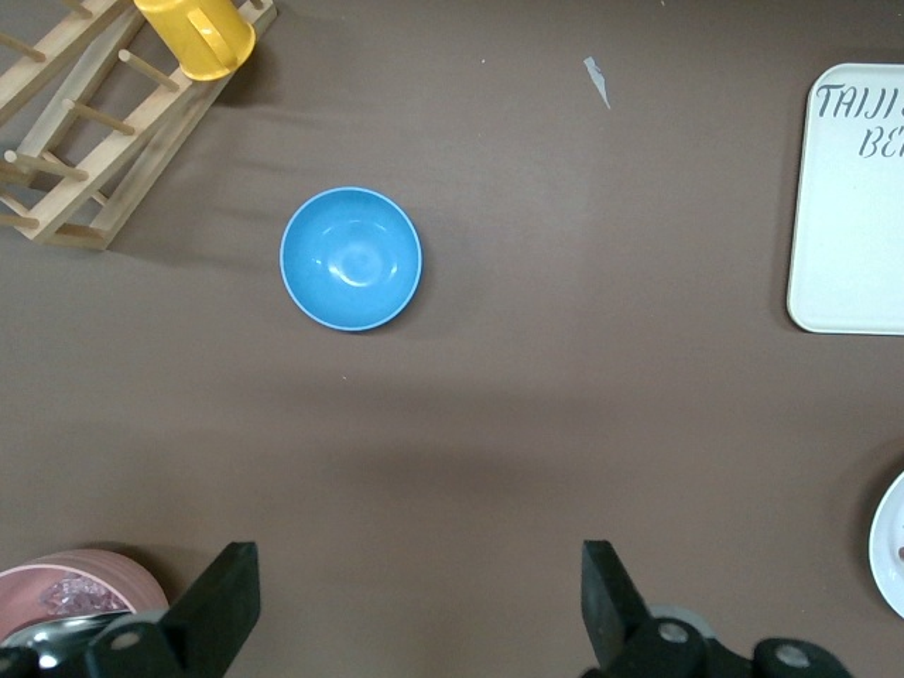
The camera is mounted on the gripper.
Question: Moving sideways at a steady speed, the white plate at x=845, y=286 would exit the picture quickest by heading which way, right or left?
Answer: right

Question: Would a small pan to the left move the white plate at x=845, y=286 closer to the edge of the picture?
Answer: yes

